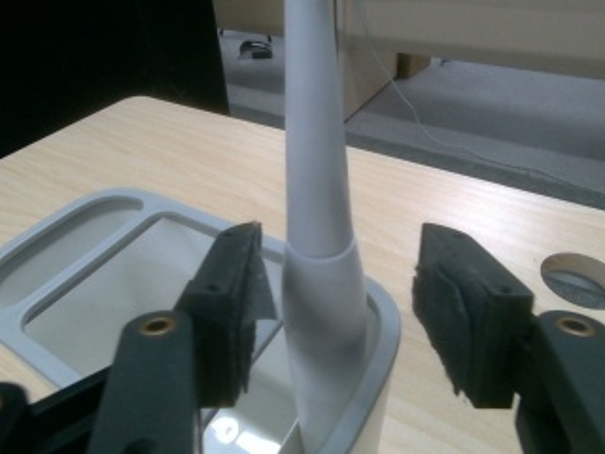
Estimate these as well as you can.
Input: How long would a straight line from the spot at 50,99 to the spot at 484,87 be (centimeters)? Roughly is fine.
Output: 182
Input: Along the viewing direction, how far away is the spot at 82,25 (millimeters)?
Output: 919
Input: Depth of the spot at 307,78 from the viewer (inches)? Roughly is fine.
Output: 3
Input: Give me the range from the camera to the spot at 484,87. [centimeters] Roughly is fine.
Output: 196
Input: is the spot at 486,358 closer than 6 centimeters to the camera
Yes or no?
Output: no
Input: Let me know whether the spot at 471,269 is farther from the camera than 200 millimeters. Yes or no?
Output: no
